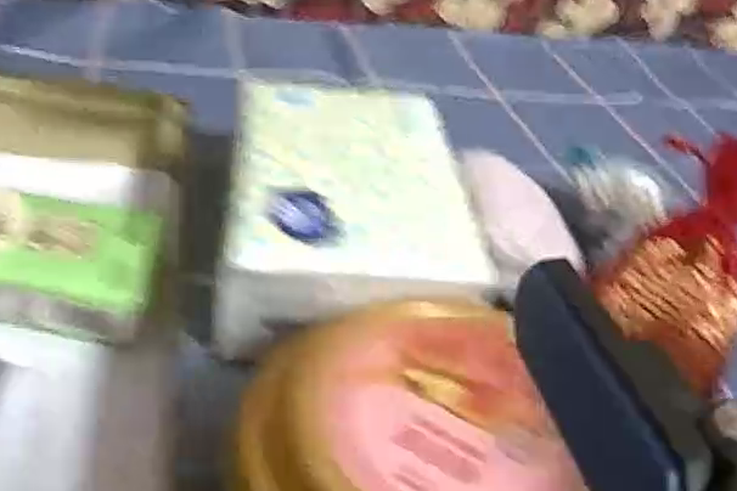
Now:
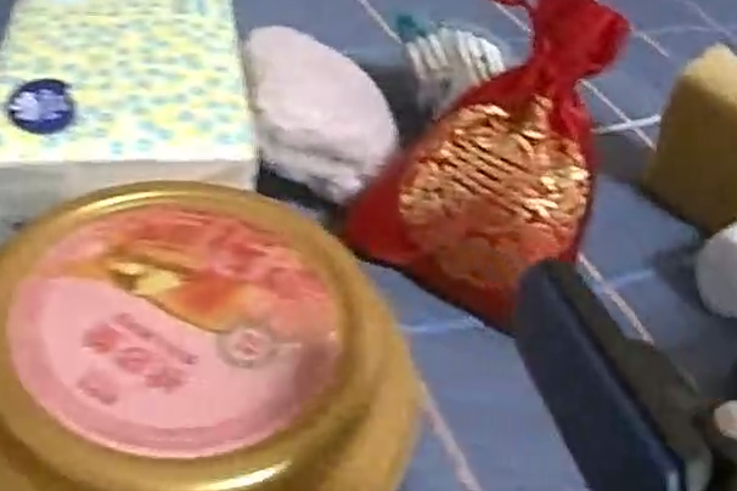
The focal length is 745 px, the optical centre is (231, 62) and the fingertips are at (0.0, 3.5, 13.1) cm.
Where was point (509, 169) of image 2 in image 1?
[684, 297]
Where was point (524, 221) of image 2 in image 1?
[693, 343]
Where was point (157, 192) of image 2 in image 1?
[424, 308]
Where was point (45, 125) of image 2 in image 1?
[309, 235]
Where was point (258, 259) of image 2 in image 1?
[517, 374]
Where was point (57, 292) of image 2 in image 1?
[364, 394]
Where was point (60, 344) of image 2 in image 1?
[374, 440]
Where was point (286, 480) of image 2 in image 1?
out of view
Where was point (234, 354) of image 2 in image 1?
[511, 454]
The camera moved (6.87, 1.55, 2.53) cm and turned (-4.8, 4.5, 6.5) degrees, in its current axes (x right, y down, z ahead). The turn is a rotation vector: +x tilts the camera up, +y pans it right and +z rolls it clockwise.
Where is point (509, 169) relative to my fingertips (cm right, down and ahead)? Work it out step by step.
Match in image 1: (684, 297)
Lens distortion: too large to triangulate
Depth by eye ≈ 21.9 cm
Right of the camera ≈ 8.7 cm
Down from the camera ≈ 3.3 cm
Offset = (right, down, depth) - fingertips = (8.7, 3.3, 21.9) - (0.0, 3.5, 13.1) = (8.7, -0.2, 8.8) cm
If I closed now, would that point be between the fingertips? no
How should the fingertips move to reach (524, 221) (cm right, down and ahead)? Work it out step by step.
Match in image 1: (693, 343)
Lens distortion: too large to triangulate
Depth by eye ≈ 21.3 cm
Right of the camera ≈ 9.0 cm
Down from the camera ≈ 4.9 cm
Offset = (right, down, depth) - fingertips = (9.0, 4.9, 21.3) - (0.0, 3.5, 13.1) = (9.0, 1.4, 8.2) cm
If I closed now, would that point be between the fingertips? no
